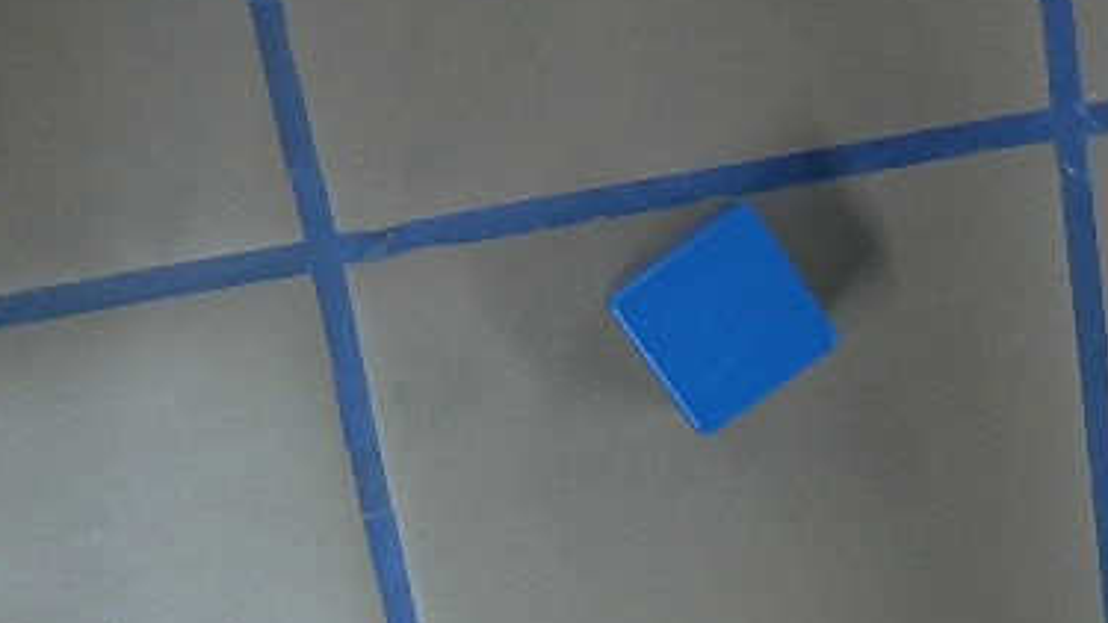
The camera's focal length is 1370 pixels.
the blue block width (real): 48 millimetres.
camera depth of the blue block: 390 millimetres.
